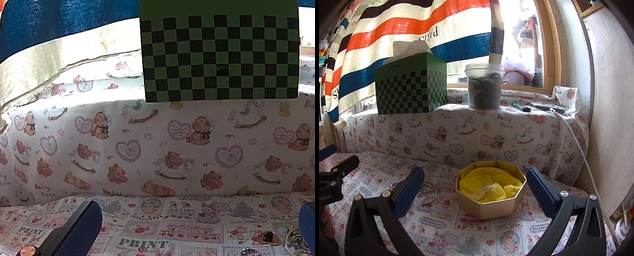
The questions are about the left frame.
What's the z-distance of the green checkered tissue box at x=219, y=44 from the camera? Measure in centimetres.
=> ~22.2 centimetres
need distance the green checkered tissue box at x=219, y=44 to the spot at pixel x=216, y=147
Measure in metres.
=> ~0.127 metres
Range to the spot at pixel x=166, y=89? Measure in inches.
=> ~9.9 inches
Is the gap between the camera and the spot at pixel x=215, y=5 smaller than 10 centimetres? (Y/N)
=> N
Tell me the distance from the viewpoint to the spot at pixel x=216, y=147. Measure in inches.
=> ~11.1 inches
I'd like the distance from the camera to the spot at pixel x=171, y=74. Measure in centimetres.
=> ~24.4 centimetres
